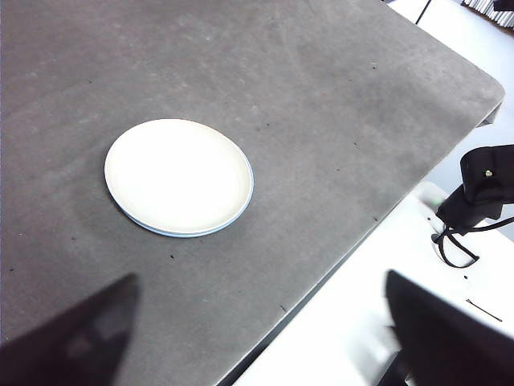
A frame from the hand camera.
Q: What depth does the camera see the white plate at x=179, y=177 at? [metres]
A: ~0.535 metres
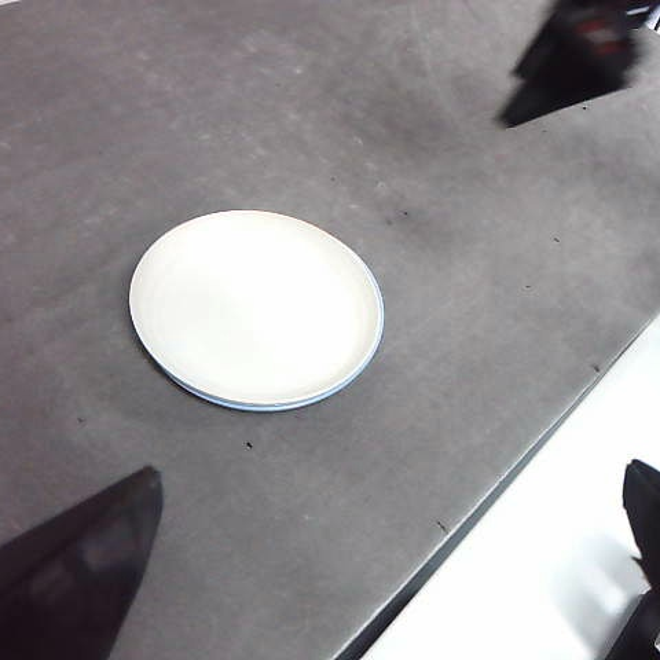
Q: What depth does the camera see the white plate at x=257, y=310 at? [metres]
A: ~0.537 metres
